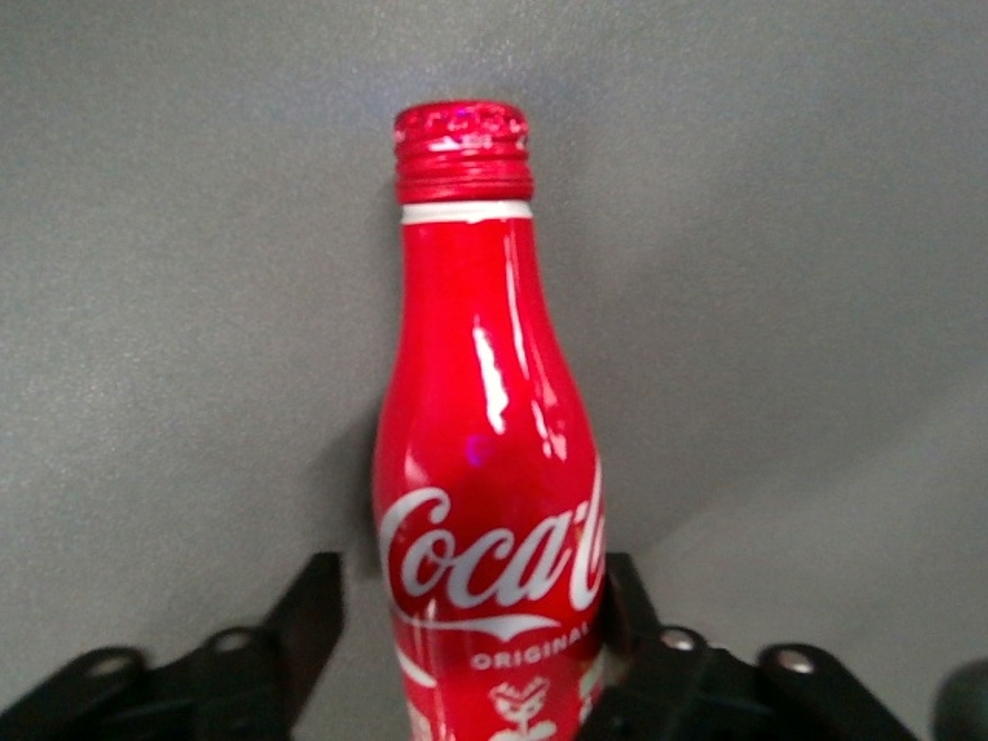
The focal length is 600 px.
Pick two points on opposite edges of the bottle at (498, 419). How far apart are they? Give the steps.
Real size ≈ 4.3 cm
Opposite edges: (379, 425), (586, 416)
Size in pixels = sqrt((586 - 379)^2 + (425 - 416)^2) = 207 px
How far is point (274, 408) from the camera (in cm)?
15.0
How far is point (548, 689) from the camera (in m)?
0.123
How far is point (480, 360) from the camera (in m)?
0.113
